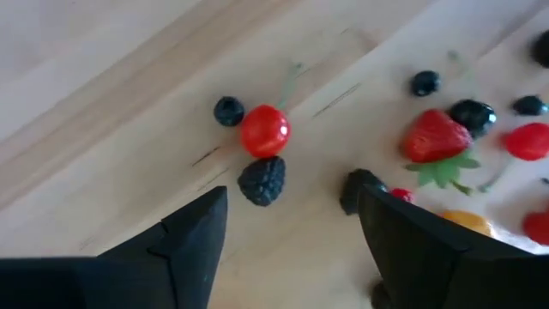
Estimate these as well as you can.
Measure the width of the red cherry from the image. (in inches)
1.0
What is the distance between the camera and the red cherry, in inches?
5.3
